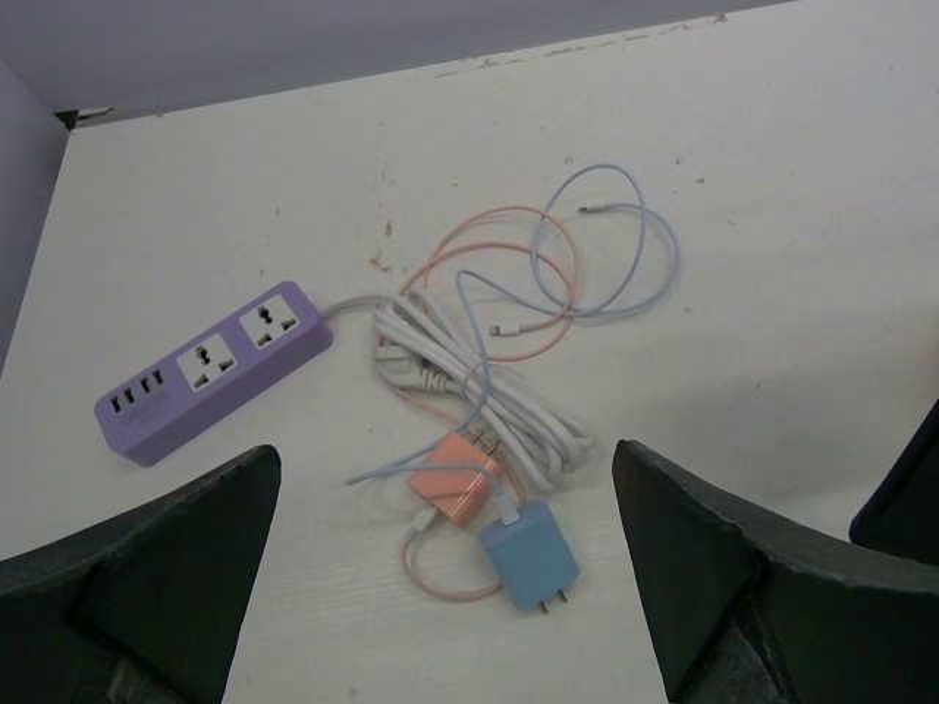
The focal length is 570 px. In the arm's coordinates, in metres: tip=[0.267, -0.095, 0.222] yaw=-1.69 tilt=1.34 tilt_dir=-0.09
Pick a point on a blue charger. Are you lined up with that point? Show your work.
Blue charger: pixel (533, 561)
Where the gripper would land if lowered straight down: (496, 562)
Gap right in the picture ~ 0.020 m
Gap up in the picture ~ 0.000 m
Picture right, in the arm's axes = (cos(yaw), sin(yaw)) = (cos(-1.69), sin(-1.69)) = (-0.119, -0.993)
Picture up, in the arm's axes = (-sin(yaw), cos(yaw)) = (0.993, -0.119)
Move = gap right * picture right + gap up * picture up = 0.020 * (-0.119, -0.993) + 0.000 * (0.993, -0.119) = (-0.002, -0.020) m
New position = tip + move = (0.267, -0.095) + (-0.002, -0.020) = (0.265, -0.115) m
Distance to move = sqrt((-0.002)**2 + (-0.020)**2) = 0.02010 m
Lined up (within 0.02 m)? 0.02010 >= 0.02, so no
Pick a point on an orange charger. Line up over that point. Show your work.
Orange charger: pixel (458, 492)
Where the gripper would land if lowered straight down: (496, 562)
Gap right in the picture ~ -0.022 m
Gap up in the picture ~ 0.042 m
Picture right, in the arm's axes = (cos(yaw), sin(yaw)) = (cos(-1.69), sin(-1.69)) = (-0.119, -0.993)
Picture up, in the arm's axes = (-sin(yaw), cos(yaw)) = (0.993, -0.119)
Move = gap right * picture right + gap up * picture up = -0.022 * (-0.119, -0.993) + 0.042 * (0.993, -0.119) = (0.044, 0.017) m
New position = tip + move = (0.267, -0.095) + (0.044, 0.017) = (0.311, -0.078) m
Distance to move = sqrt(0.044**2 + 0.017**2) = 0.047 m
Lined up already (within 0.02 m)? 0.047 >= 0.02, so no
